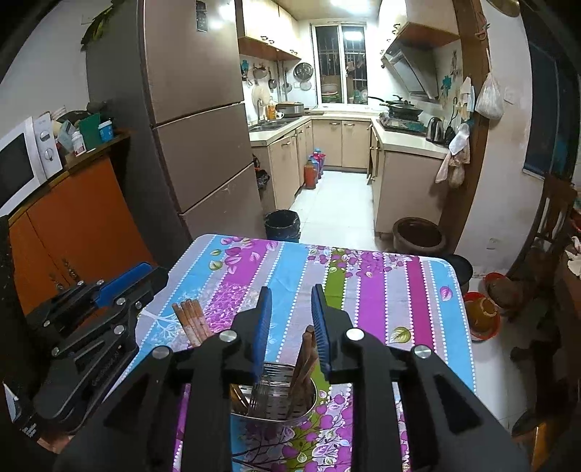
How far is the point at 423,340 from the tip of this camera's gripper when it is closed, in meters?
0.385

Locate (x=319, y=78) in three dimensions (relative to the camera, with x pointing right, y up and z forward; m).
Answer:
(0.408, 2.399, 2.653)

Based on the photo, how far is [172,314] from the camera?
1.501 feet

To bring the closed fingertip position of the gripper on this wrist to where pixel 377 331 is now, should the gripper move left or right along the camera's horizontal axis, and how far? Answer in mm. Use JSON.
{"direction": "right", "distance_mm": 169}

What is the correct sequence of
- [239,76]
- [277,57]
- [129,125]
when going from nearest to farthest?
[129,125]
[239,76]
[277,57]

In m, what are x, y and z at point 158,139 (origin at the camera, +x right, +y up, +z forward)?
(-0.452, 0.339, 0.602)

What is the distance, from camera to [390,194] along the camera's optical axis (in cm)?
146.3

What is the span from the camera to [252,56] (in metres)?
1.894

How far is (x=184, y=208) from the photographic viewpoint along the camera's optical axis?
78.1 cm

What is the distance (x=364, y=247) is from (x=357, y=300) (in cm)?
132.2

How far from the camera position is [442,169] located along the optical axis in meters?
1.112

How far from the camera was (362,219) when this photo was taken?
2.025m

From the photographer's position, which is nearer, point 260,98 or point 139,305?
point 139,305

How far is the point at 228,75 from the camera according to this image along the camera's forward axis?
801 mm

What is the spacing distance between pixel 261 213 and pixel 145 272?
1.261 meters

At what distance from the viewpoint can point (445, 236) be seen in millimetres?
1225

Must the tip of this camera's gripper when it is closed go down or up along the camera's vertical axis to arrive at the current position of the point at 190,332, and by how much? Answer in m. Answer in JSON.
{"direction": "down", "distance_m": 0.066}

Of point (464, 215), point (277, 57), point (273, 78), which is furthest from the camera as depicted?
point (273, 78)

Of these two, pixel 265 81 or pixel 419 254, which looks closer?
pixel 419 254

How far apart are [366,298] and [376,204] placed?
147.1 cm

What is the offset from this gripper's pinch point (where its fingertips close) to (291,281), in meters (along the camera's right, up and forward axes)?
(-0.001, -0.061, 0.390)

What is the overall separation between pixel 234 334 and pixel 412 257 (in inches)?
22.73

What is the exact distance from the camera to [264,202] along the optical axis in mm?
1814

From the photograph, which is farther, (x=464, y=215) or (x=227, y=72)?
(x=464, y=215)

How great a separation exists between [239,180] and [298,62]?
2638 mm

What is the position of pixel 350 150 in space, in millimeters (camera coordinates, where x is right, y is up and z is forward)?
(786, 1192, 2730)

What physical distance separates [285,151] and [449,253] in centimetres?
155.7
